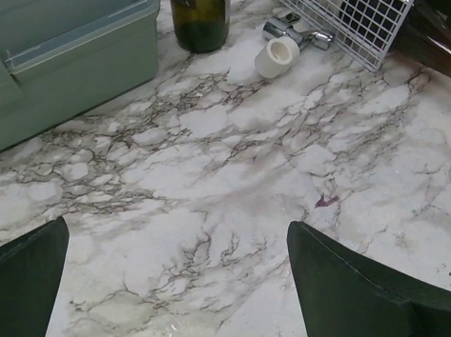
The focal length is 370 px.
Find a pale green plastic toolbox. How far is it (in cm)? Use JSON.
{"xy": [10, 42], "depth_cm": 34.0}
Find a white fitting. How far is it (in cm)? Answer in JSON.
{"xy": [276, 58], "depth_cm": 43.9}
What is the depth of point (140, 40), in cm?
40.5
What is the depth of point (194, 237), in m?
0.38
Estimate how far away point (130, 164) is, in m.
0.42
